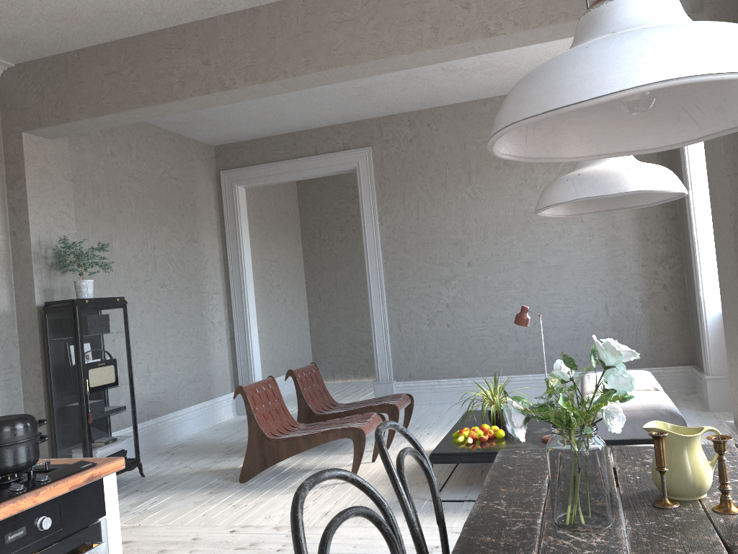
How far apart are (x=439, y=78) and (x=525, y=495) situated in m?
5.13

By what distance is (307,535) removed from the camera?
3513mm

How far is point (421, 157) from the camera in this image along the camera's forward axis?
7133mm

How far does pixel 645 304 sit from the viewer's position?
21.3 feet

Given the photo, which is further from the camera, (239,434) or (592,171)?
(239,434)

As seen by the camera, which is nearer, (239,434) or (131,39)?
(131,39)

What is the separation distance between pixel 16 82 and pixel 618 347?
513 cm

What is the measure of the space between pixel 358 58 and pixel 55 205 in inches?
110

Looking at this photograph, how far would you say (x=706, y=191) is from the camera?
18.2 ft

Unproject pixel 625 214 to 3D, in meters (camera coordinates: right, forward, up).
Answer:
(2.35, 6.54, 0.64)

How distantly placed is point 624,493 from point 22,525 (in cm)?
153

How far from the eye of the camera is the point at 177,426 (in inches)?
260

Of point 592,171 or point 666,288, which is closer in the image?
point 592,171

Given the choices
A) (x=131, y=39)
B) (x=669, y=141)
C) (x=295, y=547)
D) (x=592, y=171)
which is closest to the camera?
(x=669, y=141)

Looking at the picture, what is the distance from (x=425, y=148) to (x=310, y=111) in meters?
1.32

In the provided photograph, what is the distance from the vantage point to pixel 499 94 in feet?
22.5

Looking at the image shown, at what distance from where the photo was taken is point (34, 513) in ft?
5.47

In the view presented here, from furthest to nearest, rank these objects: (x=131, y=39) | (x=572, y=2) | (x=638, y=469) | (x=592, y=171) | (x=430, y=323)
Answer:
1. (x=430, y=323)
2. (x=131, y=39)
3. (x=572, y=2)
4. (x=638, y=469)
5. (x=592, y=171)

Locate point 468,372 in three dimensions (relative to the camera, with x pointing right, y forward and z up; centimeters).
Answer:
(79, 699, -105)

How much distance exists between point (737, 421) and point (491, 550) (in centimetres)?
312

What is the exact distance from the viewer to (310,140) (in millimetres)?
7499

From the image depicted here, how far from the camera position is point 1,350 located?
4735 millimetres

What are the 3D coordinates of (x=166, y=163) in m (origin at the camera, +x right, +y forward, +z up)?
(-2.49, 6.91, 1.23)
